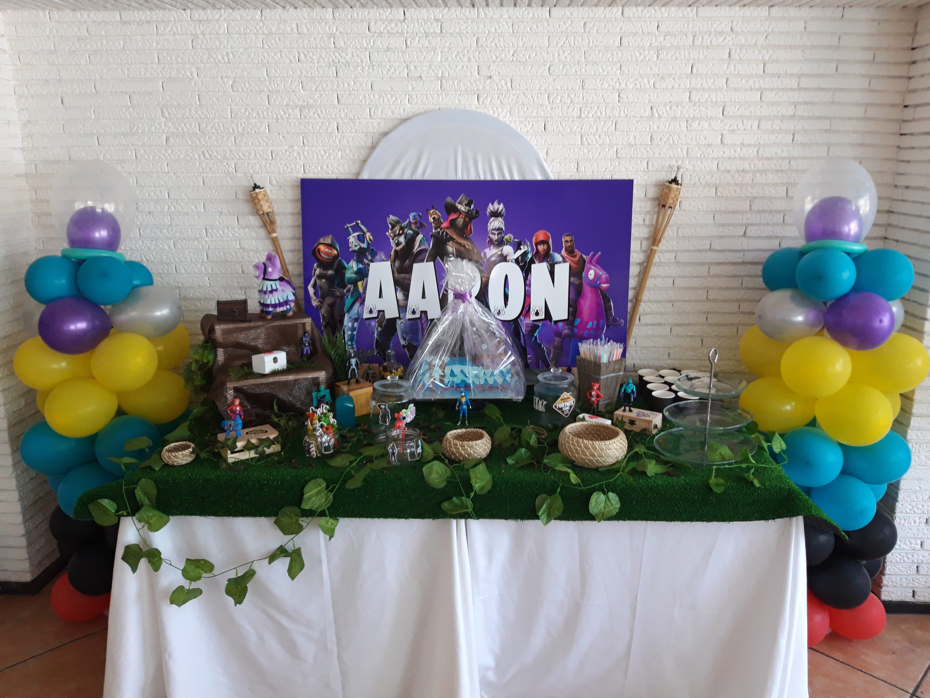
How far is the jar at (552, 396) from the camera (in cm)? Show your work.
Endpoints: (554, 370), (554, 427)
Actual size ≈ 17.8 cm
Size in pixels = 427 - 370 = 57 px
Focal length ≈ 700 px
Depth = focal length * actual size / size in pixels = 700 * 17.8 / 57 = 218.6 cm
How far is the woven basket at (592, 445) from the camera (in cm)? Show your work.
Endpoints: (558, 441), (627, 448)
Actual size ≈ 18.7 cm
Size in pixels = sqrt((627 - 558)^2 + (448 - 441)^2) = 69 px
Depth = focal length * actual size / size in pixels = 700 * 18.7 / 69 = 189.7 cm
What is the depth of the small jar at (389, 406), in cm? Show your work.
Endpoints: (383, 379), (383, 442)
Actual size ≈ 18.8 cm
Size in pixels = 442 - 379 = 63 px
Depth = focal length * actual size / size in pixels = 700 * 18.8 / 63 = 208.9 cm
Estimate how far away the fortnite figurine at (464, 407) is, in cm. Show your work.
Endpoints: (466, 391), (466, 425)
Actual size ≈ 10.7 cm
Size in pixels = 425 - 391 = 34 px
Depth = focal length * actual size / size in pixels = 700 * 10.7 / 34 = 220.3 cm
